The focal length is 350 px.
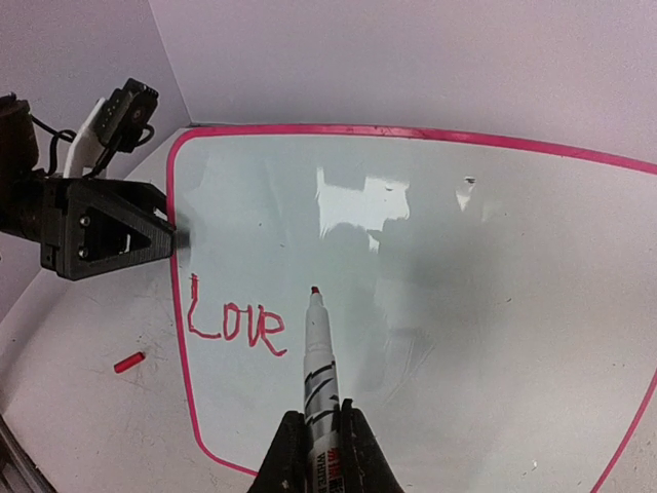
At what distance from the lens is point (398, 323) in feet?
0.652

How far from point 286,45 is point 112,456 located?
694 mm

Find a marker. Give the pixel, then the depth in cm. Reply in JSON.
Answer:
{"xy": [318, 349], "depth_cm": 11.0}

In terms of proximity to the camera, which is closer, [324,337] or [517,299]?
[324,337]

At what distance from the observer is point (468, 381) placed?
0.194 meters

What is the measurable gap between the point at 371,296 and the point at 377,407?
7.9 centimetres

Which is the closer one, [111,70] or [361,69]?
[361,69]

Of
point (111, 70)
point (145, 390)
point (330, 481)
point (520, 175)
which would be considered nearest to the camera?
point (330, 481)

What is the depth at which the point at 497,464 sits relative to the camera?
0.653 ft

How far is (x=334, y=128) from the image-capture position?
0.187m

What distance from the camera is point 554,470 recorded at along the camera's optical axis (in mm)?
186

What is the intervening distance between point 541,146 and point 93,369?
1.707 feet

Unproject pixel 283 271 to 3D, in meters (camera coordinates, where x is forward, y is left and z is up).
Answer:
(0.213, 0.022, -0.014)

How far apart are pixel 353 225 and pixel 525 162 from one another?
0.100 meters

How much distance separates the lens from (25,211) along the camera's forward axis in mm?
214

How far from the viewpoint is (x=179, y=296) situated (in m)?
0.243

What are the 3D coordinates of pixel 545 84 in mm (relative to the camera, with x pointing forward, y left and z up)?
(425, -342, 249)

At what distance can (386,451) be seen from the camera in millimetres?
221
